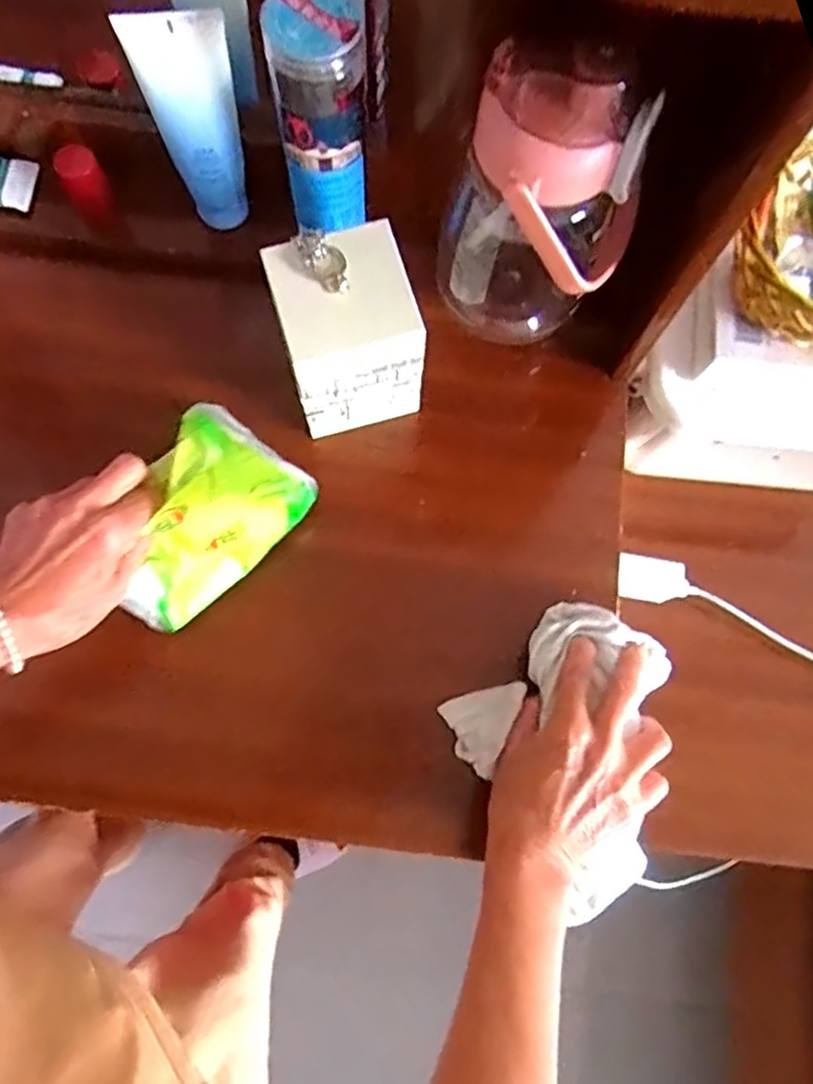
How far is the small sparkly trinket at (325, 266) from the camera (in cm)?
40.8
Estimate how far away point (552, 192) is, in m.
0.392
